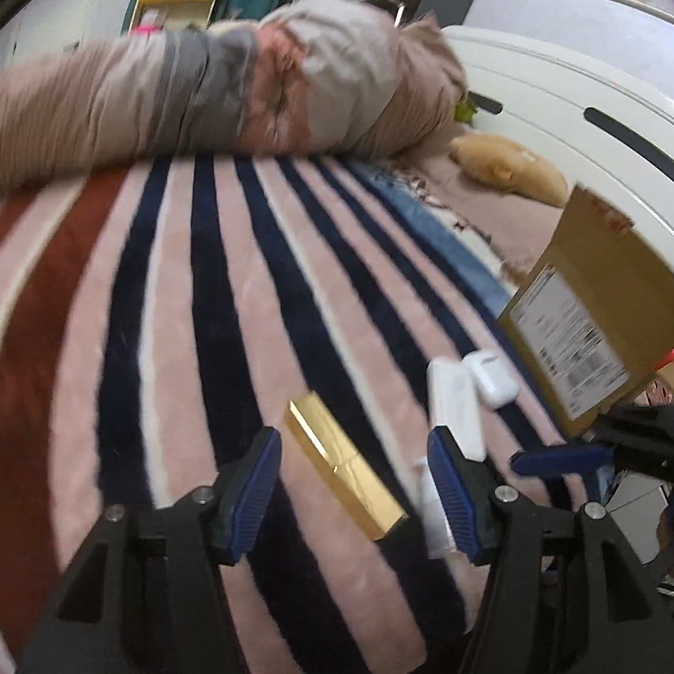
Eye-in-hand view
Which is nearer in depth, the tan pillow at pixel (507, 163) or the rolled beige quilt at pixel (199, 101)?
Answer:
Should be the rolled beige quilt.
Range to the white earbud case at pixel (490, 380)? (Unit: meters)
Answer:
The depth is 0.238 m.
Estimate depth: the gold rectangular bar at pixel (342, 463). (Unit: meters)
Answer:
Close to 0.158 m.
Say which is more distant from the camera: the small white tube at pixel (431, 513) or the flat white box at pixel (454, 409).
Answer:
Looks like the flat white box.
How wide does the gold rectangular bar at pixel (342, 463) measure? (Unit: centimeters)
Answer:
Around 2.4 cm, I'd say.
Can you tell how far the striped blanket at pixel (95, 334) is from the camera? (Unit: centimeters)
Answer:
The depth is 16.8 cm.
